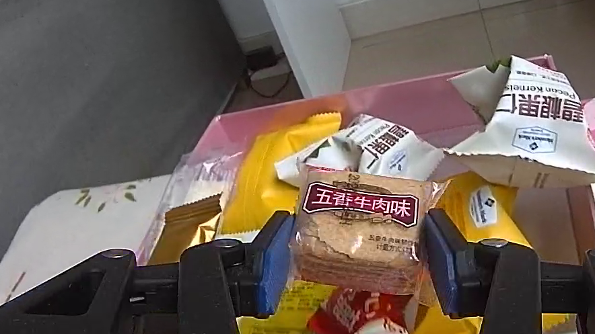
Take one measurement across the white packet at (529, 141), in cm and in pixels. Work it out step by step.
Physical size ≈ 5.9 cm
Opposite edges: (529, 61), (529, 187)
Size in the image = 187 - 61 = 126 px
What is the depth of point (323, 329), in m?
0.20
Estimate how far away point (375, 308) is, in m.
0.19
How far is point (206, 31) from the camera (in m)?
1.04
